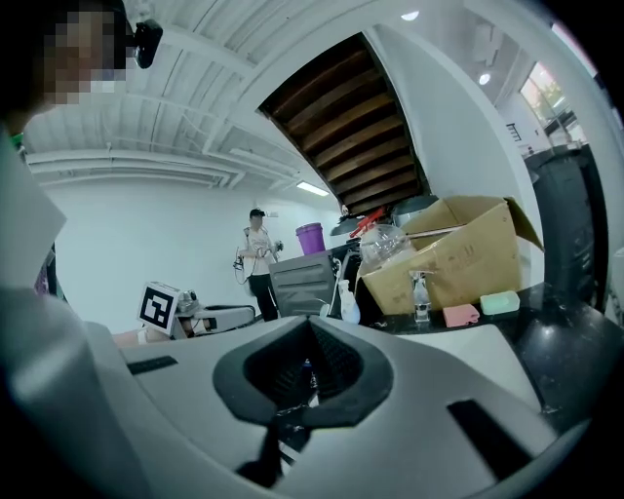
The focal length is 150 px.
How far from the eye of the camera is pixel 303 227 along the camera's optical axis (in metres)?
0.849

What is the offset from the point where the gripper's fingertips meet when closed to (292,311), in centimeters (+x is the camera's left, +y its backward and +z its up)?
(11.2, -84.1, -39.2)

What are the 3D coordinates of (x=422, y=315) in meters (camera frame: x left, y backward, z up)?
(-0.352, -0.373, -0.218)

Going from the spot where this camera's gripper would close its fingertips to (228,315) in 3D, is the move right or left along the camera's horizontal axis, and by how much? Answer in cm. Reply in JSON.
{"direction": "left", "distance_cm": 13.0}

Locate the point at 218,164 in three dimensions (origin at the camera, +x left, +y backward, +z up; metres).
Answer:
(1.257, -1.685, 1.123)

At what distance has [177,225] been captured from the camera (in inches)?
62.42

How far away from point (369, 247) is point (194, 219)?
7.401 ft

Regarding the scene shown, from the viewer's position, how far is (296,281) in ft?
2.921

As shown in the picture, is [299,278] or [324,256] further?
[299,278]

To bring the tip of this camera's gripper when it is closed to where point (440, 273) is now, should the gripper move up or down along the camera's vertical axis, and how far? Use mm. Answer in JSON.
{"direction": "down", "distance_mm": 34}

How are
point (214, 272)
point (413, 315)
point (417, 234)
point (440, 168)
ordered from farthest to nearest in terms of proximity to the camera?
point (214, 272) → point (440, 168) → point (417, 234) → point (413, 315)

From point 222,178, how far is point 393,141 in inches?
95.72

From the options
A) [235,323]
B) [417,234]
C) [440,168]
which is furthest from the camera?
[440,168]

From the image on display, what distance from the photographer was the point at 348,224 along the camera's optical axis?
1.450m

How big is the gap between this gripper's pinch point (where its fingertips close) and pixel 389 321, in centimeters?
50.2

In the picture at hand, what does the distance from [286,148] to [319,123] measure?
2.171 feet

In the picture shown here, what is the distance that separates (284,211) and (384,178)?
2119 millimetres

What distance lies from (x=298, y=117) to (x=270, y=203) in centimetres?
183.0

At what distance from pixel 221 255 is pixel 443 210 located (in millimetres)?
2519

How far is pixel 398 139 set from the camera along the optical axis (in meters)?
1.395

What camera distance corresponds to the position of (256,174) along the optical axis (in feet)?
8.480

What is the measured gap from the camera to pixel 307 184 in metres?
2.996

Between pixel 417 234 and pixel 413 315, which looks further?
pixel 417 234

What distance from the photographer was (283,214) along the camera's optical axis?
10.374 feet

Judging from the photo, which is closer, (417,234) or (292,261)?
(417,234)

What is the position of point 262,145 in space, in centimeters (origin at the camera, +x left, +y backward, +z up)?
(72.1, -192.4, 151.6)

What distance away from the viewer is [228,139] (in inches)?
62.57
